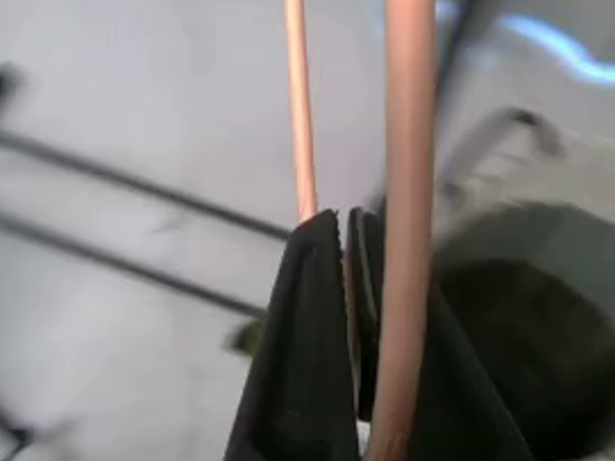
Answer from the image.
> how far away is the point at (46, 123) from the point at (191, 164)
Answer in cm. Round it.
27
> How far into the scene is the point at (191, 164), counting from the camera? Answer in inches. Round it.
50
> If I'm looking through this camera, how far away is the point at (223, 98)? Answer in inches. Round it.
52
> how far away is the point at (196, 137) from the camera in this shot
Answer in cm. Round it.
129
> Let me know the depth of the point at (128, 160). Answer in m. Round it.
1.26
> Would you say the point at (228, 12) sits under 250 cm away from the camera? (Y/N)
Y
